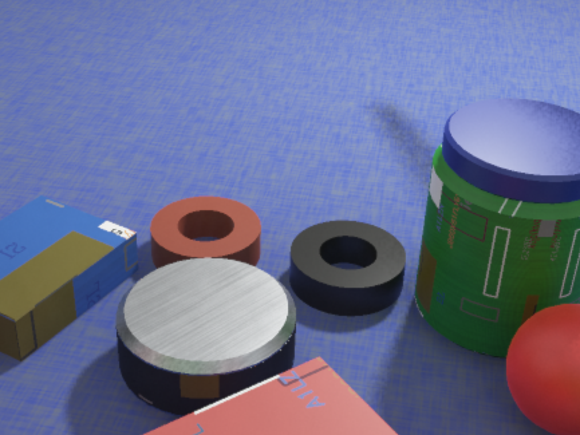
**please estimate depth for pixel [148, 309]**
43.5 centimeters.

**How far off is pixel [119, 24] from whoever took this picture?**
81.7 centimeters.

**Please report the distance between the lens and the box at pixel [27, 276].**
46.7 centimeters.

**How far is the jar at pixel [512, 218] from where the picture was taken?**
41.6 centimeters.

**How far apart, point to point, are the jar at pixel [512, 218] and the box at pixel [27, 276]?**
23.9 centimeters.

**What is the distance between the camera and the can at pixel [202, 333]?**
42.2 centimeters.

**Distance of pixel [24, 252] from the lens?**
48.4 centimeters.

